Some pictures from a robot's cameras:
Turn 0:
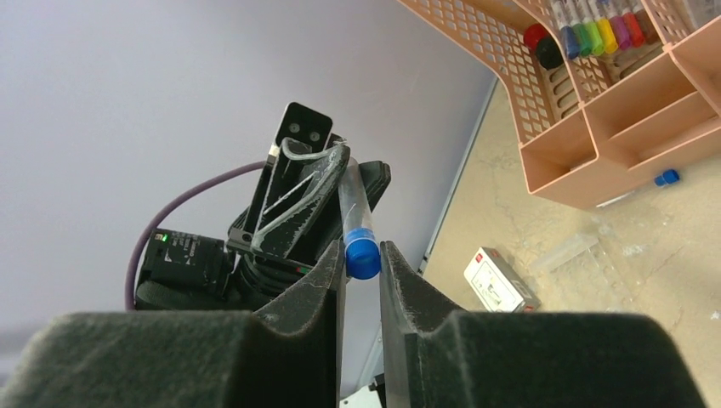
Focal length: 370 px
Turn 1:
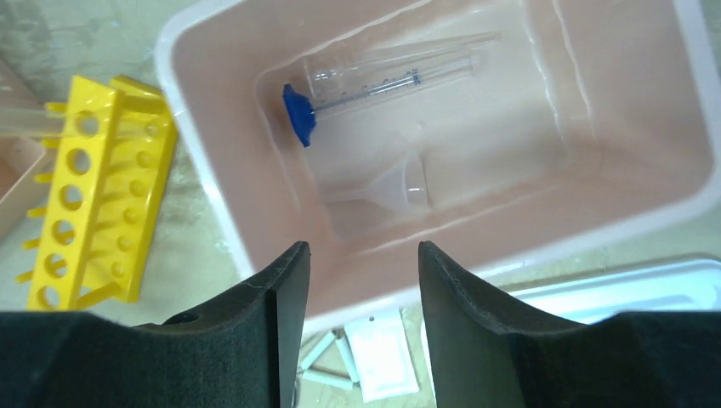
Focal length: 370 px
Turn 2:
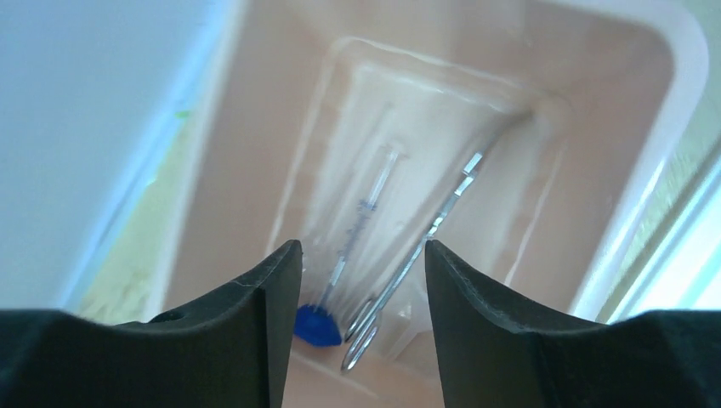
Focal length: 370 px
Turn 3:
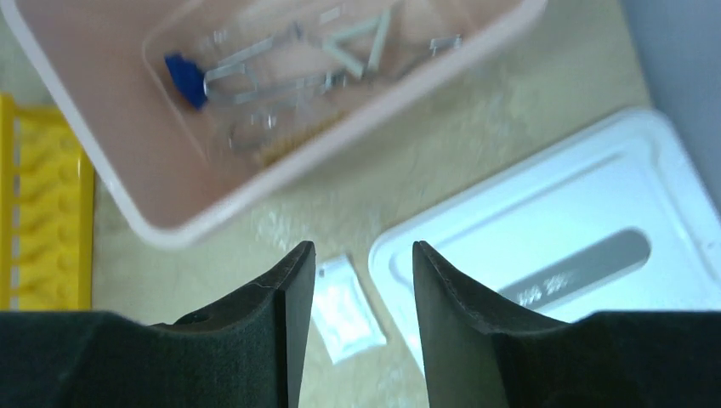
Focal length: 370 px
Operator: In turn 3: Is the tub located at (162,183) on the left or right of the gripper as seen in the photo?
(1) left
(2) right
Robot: 1
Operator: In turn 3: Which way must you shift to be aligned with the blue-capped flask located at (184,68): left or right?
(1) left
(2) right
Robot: 1
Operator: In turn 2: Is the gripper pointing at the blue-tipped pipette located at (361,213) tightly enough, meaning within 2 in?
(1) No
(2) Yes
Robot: 1
